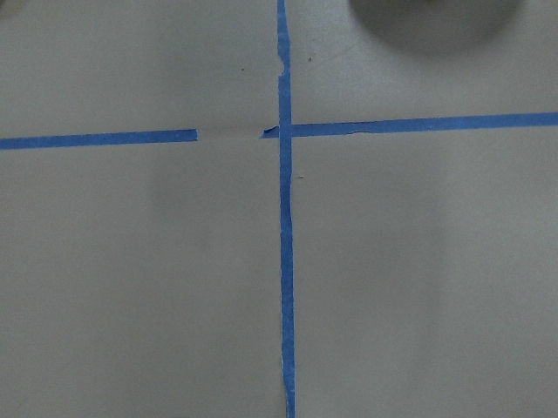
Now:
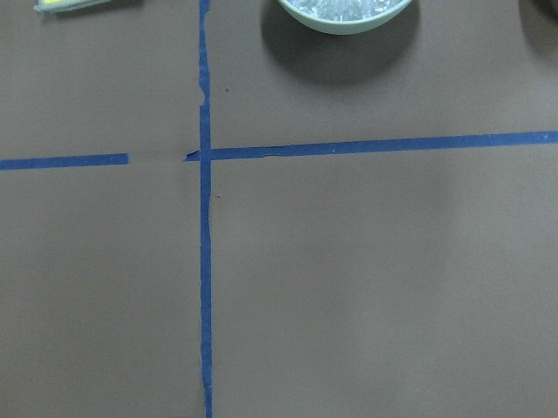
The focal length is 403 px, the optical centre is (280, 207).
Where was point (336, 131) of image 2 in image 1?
[435, 106]
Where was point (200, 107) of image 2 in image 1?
[280, 78]
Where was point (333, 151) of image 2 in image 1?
[432, 127]
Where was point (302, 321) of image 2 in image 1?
[398, 317]
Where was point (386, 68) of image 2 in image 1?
[491, 36]
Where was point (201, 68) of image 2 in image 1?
[280, 35]
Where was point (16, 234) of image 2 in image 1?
[67, 219]
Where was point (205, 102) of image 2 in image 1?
[284, 72]
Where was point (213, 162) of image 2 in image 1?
[294, 139]
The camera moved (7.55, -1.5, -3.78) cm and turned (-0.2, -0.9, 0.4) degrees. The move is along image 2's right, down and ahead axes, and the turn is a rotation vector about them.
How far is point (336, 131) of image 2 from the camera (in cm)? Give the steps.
Same point in image 1: (435, 106)
Lens distortion: small
Corrected for the turn = (435, 106) rotated by (0.2, 0.9, -0.4) degrees = (442, 103)
Shift in x = 442 − 336 = 106 px
Pixels from centre = 442 − 280 = 162 px
Depth = (focal length × move right − pixels from centre × move ahead) / shift = (403 × 7.55 − 162 × (-3.78)) / 106 = (3042.65 − (-612.36)) / 106 = 3655.01 / 106 = 34.5 cm
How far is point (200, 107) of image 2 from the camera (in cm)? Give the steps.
Same point in image 1: (280, 78)
Lens distortion: small
Corrected for the turn = (280, 78) rotated by (0.2, 0.9, -0.4) degrees = (285, 76)
Shift in x = 285 − 200 = 85 px
Pixels from centre = 285 − 280 = 5 px
Depth = (focal length × move right − pixels from centre × move ahead) / shift = (403 × 7.55 − 5 × (-3.78)) / 85 = (3042.65 − (-18.9)) / 85 = 3061.55 / 85 = 36.0 cm
